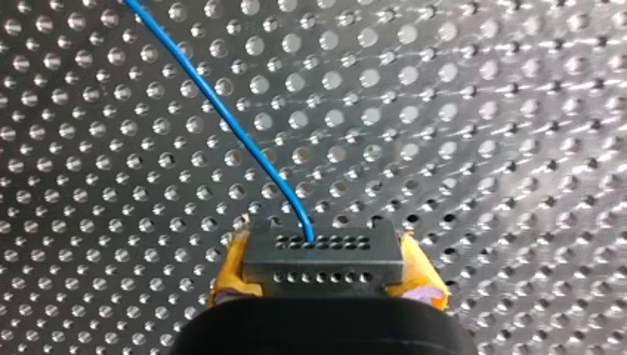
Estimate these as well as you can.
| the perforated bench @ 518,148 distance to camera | 233 millimetres. |
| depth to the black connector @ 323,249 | 129 millimetres. |
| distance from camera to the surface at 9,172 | 279 millimetres. |
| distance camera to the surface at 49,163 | 276 millimetres. |
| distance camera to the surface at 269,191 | 260 millimetres. |
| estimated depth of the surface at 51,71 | 258 millimetres. |
